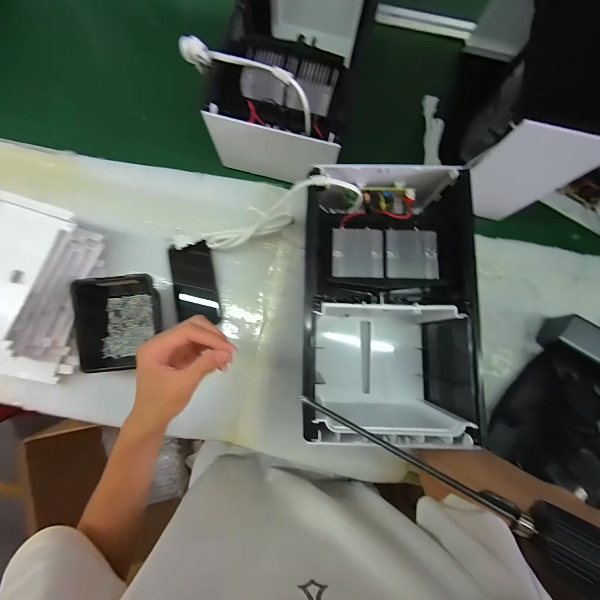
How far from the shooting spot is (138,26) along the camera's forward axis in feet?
2.54

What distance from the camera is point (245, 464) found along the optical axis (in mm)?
463

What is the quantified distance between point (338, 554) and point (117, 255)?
54.6 cm

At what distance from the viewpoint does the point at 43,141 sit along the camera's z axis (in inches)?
28.56

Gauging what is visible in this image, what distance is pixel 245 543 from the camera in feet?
0.99

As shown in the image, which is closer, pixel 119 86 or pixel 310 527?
pixel 310 527

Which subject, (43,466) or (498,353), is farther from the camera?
(43,466)

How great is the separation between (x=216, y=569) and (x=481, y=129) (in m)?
0.71

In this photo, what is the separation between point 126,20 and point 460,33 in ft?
2.79

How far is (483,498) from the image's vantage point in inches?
6.38

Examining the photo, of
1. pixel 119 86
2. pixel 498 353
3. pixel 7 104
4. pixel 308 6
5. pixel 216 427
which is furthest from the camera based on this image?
pixel 119 86

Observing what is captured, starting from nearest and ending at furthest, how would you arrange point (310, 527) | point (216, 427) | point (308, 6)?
point (310, 527) < point (216, 427) < point (308, 6)

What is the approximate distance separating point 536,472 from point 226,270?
60.0 cm

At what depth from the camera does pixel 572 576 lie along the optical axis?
0.442 ft

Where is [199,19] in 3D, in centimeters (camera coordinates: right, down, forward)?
(-29.7, -81.8, 80.9)

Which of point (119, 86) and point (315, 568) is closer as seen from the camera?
point (315, 568)

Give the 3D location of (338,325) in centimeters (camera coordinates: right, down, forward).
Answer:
(6.5, 4.5, 46.3)

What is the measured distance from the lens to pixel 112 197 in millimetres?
509

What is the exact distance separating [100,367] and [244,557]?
327 mm

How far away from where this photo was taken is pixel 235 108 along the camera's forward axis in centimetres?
44.1

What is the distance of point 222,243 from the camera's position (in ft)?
1.47

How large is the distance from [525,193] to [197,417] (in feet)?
2.04

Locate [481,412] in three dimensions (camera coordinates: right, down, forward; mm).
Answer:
(207, 129, 311)
